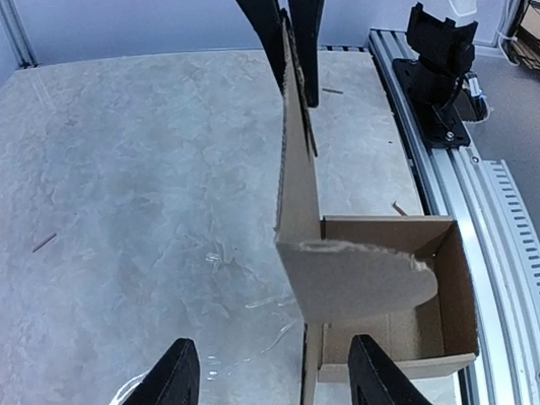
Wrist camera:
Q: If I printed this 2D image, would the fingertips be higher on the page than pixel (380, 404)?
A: Yes.
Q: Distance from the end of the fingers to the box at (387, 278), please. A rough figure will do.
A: Something like 4 centimeters.
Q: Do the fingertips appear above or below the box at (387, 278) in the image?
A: In the image, the fingertips are below the box at (387, 278).
